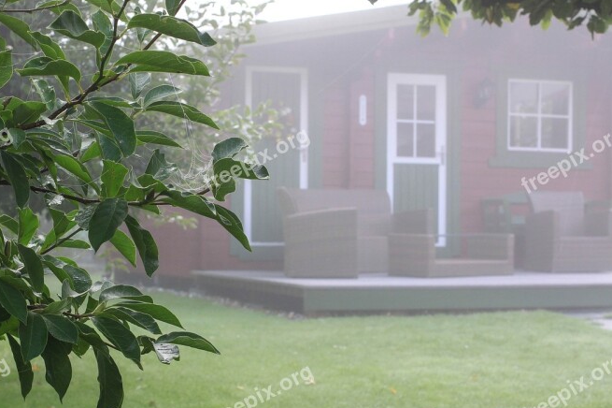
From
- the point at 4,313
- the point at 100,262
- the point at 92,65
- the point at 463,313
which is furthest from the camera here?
the point at 100,262

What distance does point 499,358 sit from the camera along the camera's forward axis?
5280 mm

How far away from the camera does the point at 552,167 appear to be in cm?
1019

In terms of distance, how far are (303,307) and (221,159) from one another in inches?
245

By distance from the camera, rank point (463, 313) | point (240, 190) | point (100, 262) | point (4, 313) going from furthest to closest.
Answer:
point (100, 262) > point (240, 190) > point (463, 313) > point (4, 313)

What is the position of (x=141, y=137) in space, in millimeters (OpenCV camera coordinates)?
(-219, -89, 1084)

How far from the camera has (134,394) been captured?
12.7ft

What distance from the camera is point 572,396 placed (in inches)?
162

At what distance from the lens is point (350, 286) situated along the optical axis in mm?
7147

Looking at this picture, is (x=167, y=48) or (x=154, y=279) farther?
(x=154, y=279)

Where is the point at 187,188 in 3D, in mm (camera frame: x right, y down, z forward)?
(-173, -22, 1190)

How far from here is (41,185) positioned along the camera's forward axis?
107 centimetres

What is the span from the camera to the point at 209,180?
104 cm

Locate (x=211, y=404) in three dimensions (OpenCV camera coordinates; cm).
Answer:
(-42, 89, 367)

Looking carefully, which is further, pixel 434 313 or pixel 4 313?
pixel 434 313

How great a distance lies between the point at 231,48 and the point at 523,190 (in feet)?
20.7

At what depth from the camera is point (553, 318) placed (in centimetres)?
707

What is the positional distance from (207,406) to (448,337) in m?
2.87

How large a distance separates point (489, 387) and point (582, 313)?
399 cm

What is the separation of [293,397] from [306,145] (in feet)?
19.1

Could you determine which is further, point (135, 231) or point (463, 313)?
point (463, 313)

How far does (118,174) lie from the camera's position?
0.97 metres

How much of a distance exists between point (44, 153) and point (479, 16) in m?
3.06
